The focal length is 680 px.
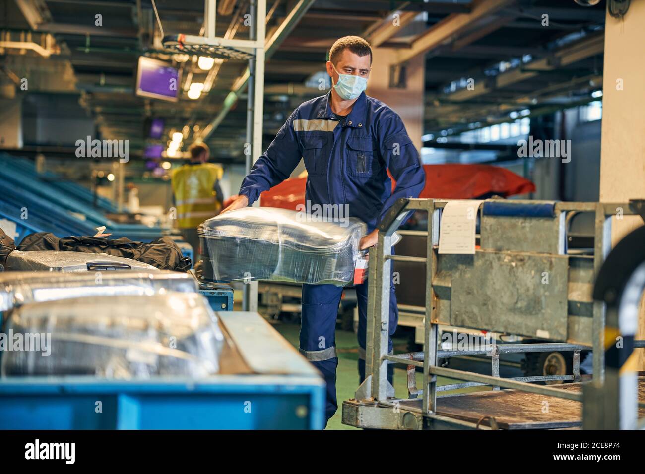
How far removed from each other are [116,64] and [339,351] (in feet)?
21.9

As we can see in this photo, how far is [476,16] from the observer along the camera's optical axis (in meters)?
7.62

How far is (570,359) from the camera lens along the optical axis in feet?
16.5

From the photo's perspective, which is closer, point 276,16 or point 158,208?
point 276,16

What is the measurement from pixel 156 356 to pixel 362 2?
6.93 metres

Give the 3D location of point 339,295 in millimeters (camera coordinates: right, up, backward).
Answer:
(81, -288, -3328)

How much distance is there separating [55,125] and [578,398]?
19408mm

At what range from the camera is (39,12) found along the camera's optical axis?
8.40 m

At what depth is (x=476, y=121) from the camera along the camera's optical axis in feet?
55.1

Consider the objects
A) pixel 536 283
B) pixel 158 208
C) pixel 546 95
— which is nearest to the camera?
pixel 536 283

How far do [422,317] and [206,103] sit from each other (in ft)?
30.1

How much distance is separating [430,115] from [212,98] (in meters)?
5.60

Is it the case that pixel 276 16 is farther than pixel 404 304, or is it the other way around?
pixel 276 16

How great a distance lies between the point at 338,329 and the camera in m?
7.95

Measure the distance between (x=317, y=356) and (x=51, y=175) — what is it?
12.5 metres

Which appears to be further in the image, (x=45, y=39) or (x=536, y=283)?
(x=45, y=39)

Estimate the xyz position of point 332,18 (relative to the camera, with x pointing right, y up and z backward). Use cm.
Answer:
(13, 270, -838)

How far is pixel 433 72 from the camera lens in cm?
1258

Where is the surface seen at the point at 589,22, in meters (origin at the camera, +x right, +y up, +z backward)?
(3.38, 2.72, -8.60)

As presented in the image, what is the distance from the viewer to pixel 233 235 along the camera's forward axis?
2896 millimetres

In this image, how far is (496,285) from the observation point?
7.82 feet

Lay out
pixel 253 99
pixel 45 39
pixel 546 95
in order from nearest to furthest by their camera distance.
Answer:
1. pixel 253 99
2. pixel 45 39
3. pixel 546 95

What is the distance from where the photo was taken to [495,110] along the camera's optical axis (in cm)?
1489
